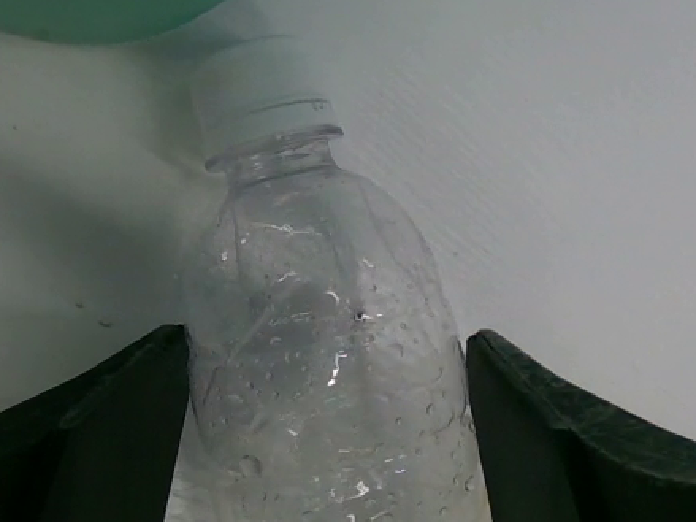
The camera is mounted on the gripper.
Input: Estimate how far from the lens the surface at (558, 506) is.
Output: 8.5 centimeters
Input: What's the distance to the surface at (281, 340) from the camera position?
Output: 13.8 centimeters
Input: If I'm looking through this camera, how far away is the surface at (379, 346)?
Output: 14.0 centimeters
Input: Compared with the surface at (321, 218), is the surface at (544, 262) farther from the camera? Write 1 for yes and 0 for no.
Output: 1
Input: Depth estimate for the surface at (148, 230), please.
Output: 15.4 centimeters
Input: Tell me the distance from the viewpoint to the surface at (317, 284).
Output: 13.7 centimeters
